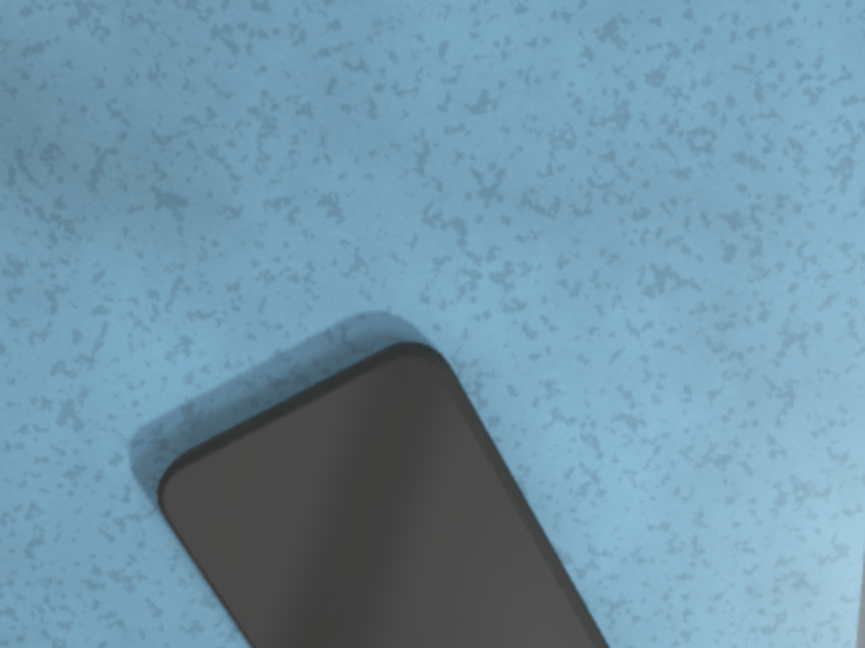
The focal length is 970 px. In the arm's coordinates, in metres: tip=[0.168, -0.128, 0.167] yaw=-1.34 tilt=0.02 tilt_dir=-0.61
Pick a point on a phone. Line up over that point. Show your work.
Phone: pixel (431, 635)
Where the gripper would land: (457, 358)
Offset right in the image ~ -0.008 m
Offset up in the image ~ -0.064 m
Image right, in the arm's axes = (cos(yaw), sin(yaw)) = (cos(-1.34), sin(-1.34)) = (0.229, -0.973)
Image up, in the arm's axes = (-sin(yaw), cos(yaw)) = (0.973, 0.229)
Move = offset right * image right + offset up * image up = -0.008 * (0.229, -0.973) + (-0.064) * (0.973, 0.229) = (-0.064, -0.007) m
New position = tip + move = (0.168, -0.128) + (-0.064, -0.007) = (0.104, -0.135) m
Distance to move = sqrt((-0.064)**2 + (-0.007)**2) = 0.064 m
Lined up already (within 0.02 m)? 0.064 >= 0.02, so no
